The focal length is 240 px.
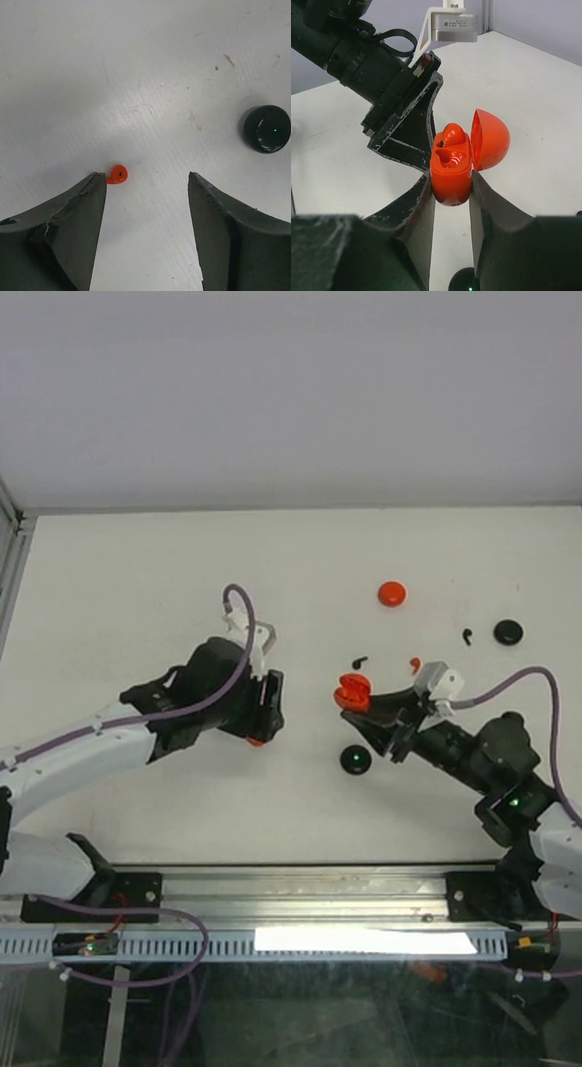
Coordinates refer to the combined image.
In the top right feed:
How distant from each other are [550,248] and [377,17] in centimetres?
79.0

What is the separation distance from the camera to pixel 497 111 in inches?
19.19

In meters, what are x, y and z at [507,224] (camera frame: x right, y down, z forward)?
(0.021, 0.023, 0.068)

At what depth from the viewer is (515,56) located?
66.6 cm

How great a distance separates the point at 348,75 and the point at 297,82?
57.3 cm

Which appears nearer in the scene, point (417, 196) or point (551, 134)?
point (417, 196)

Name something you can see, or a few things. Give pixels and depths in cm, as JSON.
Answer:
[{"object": "charging case", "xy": [452, 166], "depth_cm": 11.5}, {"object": "lid", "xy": [490, 139], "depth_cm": 10.5}, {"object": "seated earbud", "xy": [452, 134], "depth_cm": 13.0}]

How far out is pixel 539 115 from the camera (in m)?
0.464

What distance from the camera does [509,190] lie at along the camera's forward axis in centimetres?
34.8

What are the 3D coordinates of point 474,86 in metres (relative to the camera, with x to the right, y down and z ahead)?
(0.094, -0.141, 0.565)

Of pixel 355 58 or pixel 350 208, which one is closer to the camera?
pixel 355 58

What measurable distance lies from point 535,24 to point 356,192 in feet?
2.234

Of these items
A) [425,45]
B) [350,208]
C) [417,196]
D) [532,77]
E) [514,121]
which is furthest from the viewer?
[532,77]

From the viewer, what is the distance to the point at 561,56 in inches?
25.50

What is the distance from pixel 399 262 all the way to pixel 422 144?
7.92 inches

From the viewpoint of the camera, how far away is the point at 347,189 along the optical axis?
38.5cm

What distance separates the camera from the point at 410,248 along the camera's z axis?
0.208ft

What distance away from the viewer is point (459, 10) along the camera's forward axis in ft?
0.663
